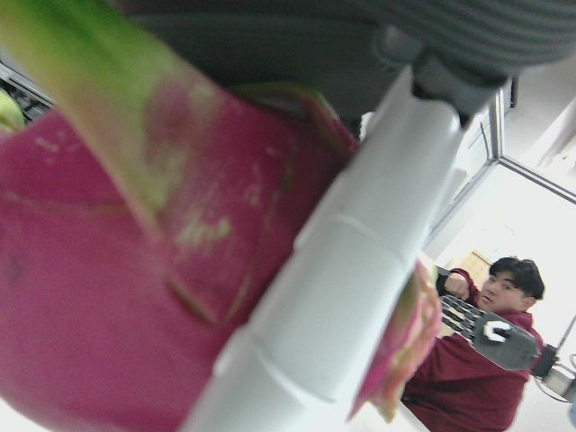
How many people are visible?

One person.

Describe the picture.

A pink dragon fruit with green-tipped scales is seen up close beside a white gripper finger, while a person in a dark red top and a robotic hand are in the background.

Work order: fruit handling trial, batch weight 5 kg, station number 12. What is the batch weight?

The batch weight is 5 kg.

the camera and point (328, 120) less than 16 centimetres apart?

Yes

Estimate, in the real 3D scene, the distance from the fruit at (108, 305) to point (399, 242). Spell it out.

Five centimetres

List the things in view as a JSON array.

["dragon fruit", "white gripper finger", "person", "robotic hand"]

